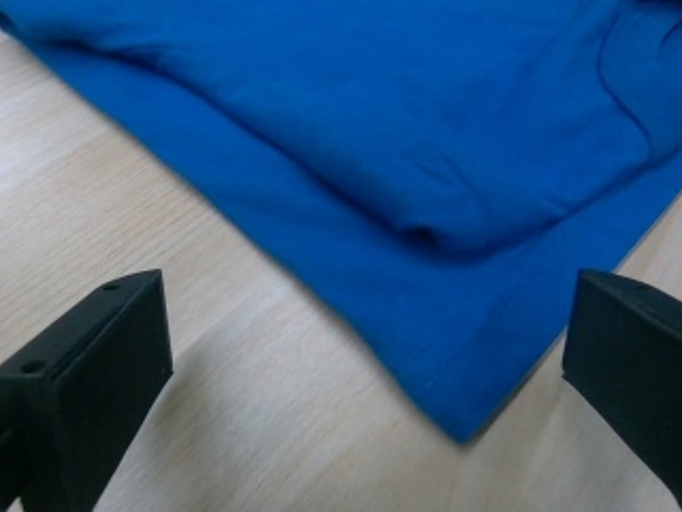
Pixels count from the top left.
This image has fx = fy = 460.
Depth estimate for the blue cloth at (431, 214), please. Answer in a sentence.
The z-distance from the camera to the blue cloth at (431, 214) is 11.1 centimetres.

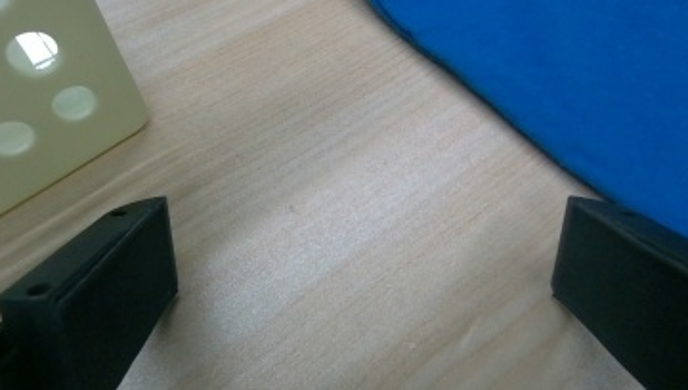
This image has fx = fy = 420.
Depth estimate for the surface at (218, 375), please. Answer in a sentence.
The z-distance from the camera to the surface at (218, 375) is 9.0 centimetres.

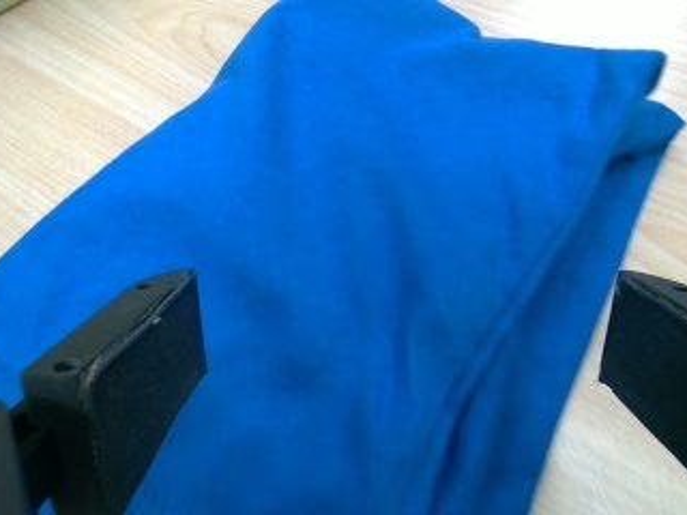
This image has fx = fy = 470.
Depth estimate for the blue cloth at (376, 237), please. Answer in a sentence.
The z-distance from the camera to the blue cloth at (376, 237) is 15.1 centimetres.

